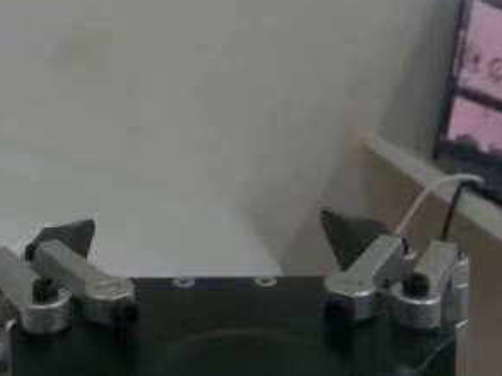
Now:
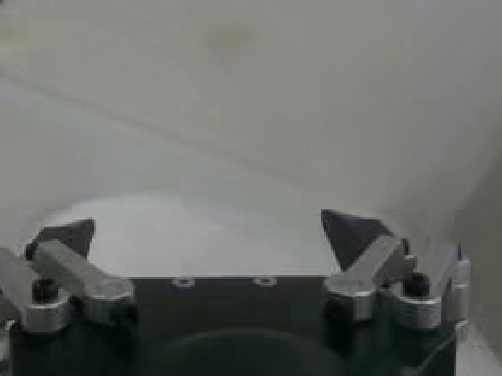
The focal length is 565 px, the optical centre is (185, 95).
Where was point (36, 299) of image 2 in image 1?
on the gripper
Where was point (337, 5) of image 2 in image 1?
[185, 10]
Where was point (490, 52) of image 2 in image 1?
[332, 52]
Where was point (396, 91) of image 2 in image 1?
[247, 93]
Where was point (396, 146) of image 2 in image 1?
[251, 147]
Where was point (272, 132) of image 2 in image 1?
[127, 140]
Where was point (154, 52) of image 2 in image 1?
out of view
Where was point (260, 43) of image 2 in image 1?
[109, 50]
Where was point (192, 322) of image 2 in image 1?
on the gripper
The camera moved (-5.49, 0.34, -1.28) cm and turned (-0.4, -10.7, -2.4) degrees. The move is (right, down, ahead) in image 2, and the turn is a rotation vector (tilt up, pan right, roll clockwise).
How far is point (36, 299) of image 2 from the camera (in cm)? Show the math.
Match in image 1: it moves with the camera, so can't triangulate
Depth ≈ 14.8 cm
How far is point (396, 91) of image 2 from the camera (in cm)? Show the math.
Match in image 1: (247, 93)
Lens distortion: small
With the camera's turn undone = (247, 93) rotated by (0.4, 10.7, 2.4) degrees = (357, 94)
Parallax in x = 357 - 396 = -39 px
Pixels from centre = 357 - 185 = 172 px
Depth = (focal length × move right - pixels from centre × move ahead) / parallax = (565 × (-5.49) - 172 × (-1.28)) / (-39) = (-3101.85 - (-220.16)) / (-39) = -2881.69 / (-39) = 73.9 cm
